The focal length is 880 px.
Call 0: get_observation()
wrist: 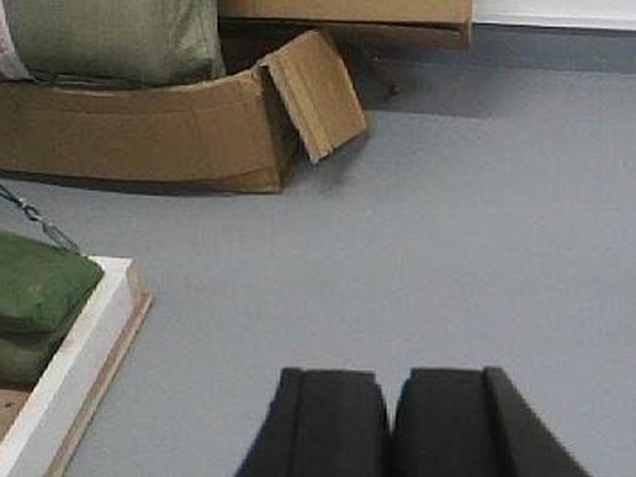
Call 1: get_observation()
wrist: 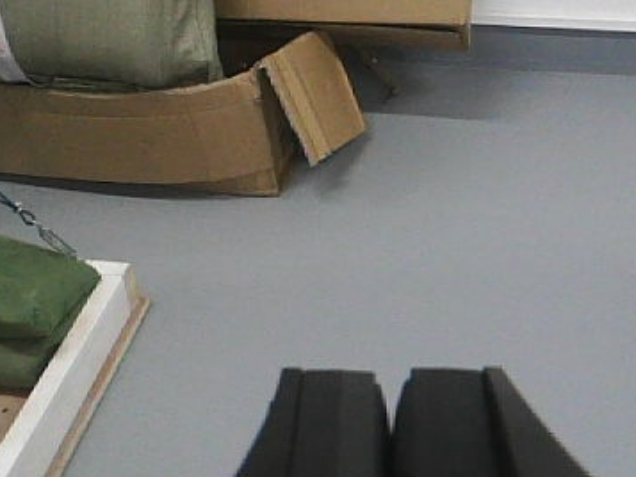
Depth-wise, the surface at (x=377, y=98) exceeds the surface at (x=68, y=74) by 1.4 feet.
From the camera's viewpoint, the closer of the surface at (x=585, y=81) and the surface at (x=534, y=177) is the surface at (x=534, y=177).
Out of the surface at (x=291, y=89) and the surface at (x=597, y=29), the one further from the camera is the surface at (x=597, y=29).
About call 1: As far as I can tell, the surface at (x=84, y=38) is 4.9 feet from the camera.
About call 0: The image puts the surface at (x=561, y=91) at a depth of 6.4 feet.
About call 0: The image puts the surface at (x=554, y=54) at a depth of 6.6 feet.
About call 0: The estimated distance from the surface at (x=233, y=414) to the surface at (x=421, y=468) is 4.0 feet.
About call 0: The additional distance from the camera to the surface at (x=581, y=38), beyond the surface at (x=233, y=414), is 2.2 feet.
